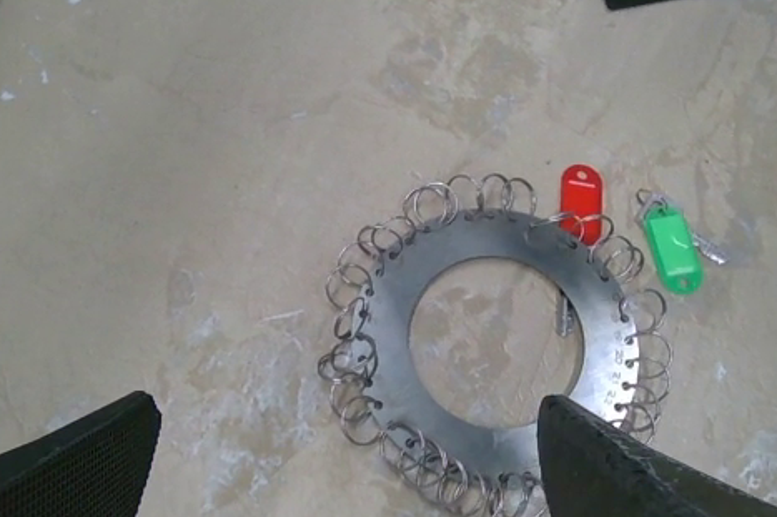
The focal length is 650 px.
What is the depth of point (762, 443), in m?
0.310
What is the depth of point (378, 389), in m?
0.307
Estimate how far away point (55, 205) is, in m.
0.330
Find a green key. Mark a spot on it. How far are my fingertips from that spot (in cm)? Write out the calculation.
Where the fingertips would meet: at (346, 412), depth ~ 14.8 cm
Green key: at (668, 231), depth ~ 33.9 cm
Forward = object depth - fingertip depth = 33.9 - 14.8 = 19.1 cm
Right of the fingertips ~ 15.8 cm
Down from the fingertips ~ -6.2 cm
Total distance = sqrt(forward**2 + right**2 + down**2) = sqrt(19.1**2 + 15.8**2 + (-6.2)**2) = 25.6 cm
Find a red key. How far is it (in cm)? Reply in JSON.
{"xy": [583, 185], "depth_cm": 34.7}
